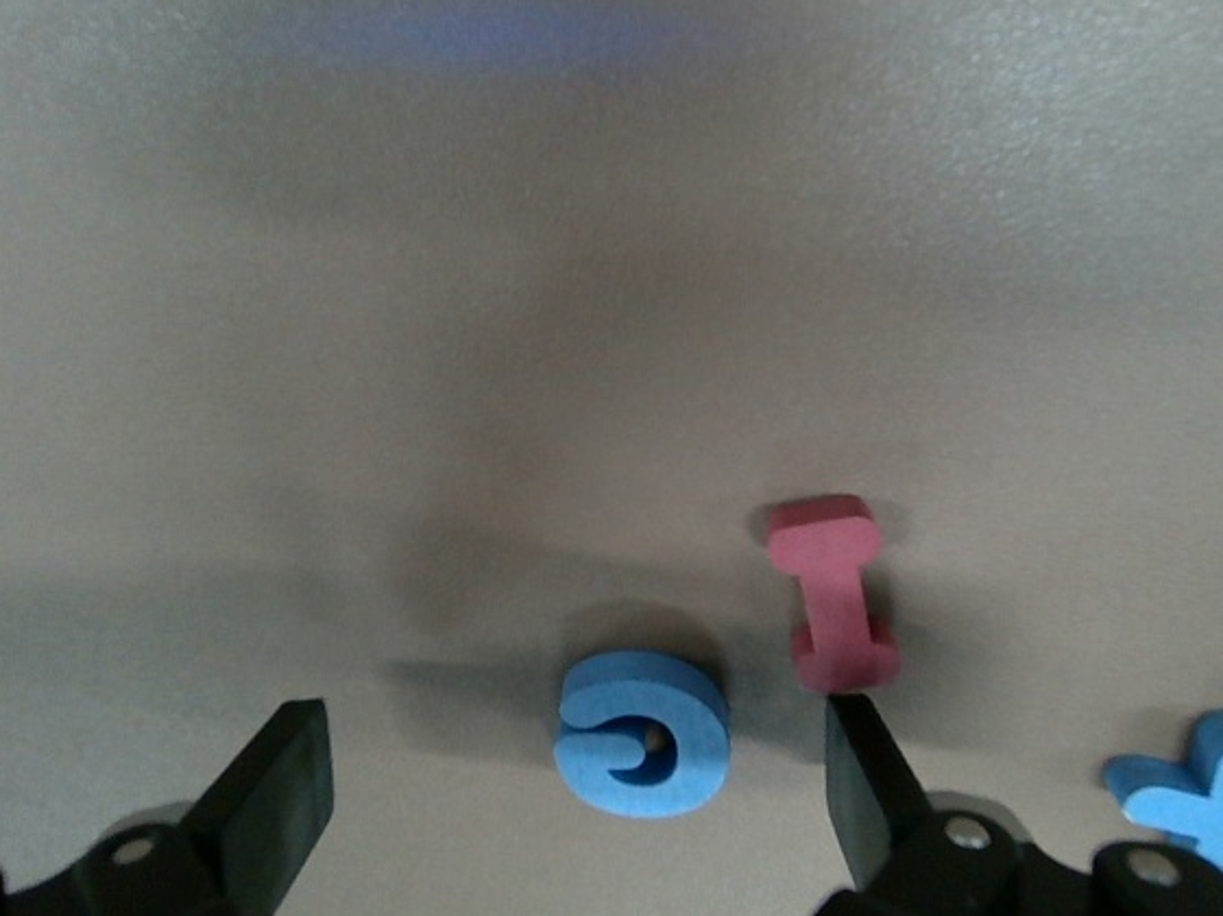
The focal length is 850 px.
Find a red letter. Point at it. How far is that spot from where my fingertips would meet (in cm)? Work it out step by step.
Where the fingertips would meet: pixel (579, 710), depth ≈ 16.4 cm
Red letter: pixel (831, 611), depth ≈ 13.4 cm
Ahead = object depth − fingertip depth = 13.4 − 16.4 = -3.0 cm
Right of the fingertips ≈ 4.2 cm
Down from the fingertips ≈ -2.6 cm
Straight-line distance = √(ahead² + right² + down²) = √((-3.0)² + 4.2² + (-2.6)²) = 5.8 cm
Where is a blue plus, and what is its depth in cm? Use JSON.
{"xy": [1219, 803], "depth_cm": 13.9}
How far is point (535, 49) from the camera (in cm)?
11.4
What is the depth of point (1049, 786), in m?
0.150
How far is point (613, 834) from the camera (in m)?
0.164
